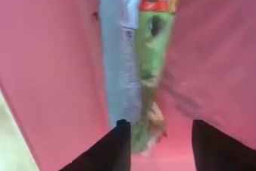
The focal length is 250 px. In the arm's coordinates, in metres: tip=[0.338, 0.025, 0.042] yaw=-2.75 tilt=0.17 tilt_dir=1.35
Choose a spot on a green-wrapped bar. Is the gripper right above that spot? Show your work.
Green-wrapped bar: at (148, 39)
Spot straight below the gripper: (168, 87)
Error right in the image ≈ -0.009 m
Error up in the image ≈ 0.041 m
Image right, in the arm's axes = (cos(yaw), sin(yaw)) = (cos(-2.75), sin(-2.75)) = (-0.924, -0.382)
Image up, in the arm's axes = (-sin(yaw), cos(yaw)) = (0.382, -0.924)
Move = error right · image right + error up · image up = -0.009 · (-0.924, -0.382) + 0.041 · (0.382, -0.924) = (0.024, -0.034) m
Target = tip + move = (0.338, 0.025) + (0.024, -0.034) = (0.362, -0.009) m
Length of the move = √(0.024² + (-0.034)²) = 0.042 m
Lined up (within 0.02 m)? 0.042 ≥ 0.02, so no
